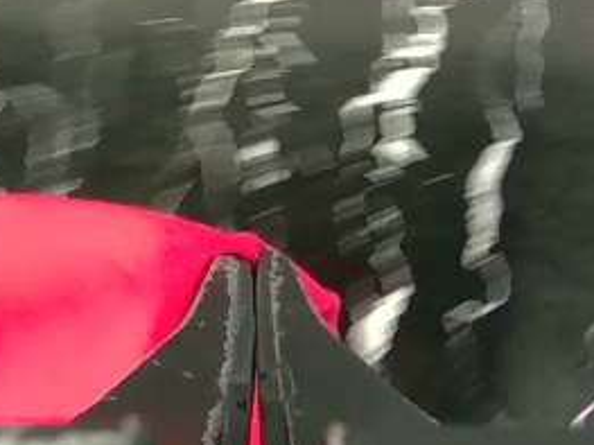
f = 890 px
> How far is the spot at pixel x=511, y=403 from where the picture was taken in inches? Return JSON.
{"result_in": 13.5}
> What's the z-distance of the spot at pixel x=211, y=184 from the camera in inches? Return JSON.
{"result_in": 14.5}
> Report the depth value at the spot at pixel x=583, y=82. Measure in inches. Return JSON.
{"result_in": 13.7}
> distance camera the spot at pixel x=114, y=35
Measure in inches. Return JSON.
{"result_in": 15.0}
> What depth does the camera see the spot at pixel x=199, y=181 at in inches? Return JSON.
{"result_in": 14.5}
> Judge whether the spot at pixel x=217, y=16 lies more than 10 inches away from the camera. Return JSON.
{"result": true}
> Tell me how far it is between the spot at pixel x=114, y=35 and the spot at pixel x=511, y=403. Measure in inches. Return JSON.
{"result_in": 8.8}
